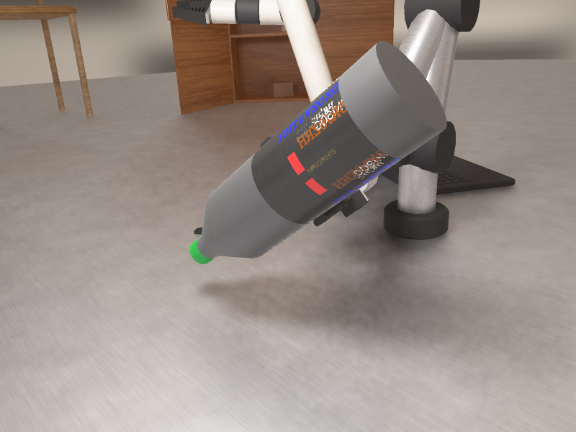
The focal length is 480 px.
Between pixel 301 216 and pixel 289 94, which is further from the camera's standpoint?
pixel 289 94

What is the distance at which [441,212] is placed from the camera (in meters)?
0.722

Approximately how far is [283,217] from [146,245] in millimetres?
368

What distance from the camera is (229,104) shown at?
2.376 metres

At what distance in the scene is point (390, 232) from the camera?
0.735 m

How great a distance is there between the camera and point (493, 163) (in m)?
1.109

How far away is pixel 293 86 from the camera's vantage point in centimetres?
259.9

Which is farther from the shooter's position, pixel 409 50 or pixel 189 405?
pixel 409 50

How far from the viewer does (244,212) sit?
0.457 meters

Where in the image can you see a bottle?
[322, 155]

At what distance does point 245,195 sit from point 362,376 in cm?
19.7

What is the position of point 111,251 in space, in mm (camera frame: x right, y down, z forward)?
(-266, 54, 724)

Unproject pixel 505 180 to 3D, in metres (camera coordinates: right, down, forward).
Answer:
(0.424, -0.070, 0.937)

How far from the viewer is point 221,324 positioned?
52.4 centimetres

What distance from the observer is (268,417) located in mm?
392

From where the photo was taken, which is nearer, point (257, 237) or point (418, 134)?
point (418, 134)

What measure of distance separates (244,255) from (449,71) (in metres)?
0.410

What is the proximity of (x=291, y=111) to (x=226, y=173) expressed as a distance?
99.0 cm
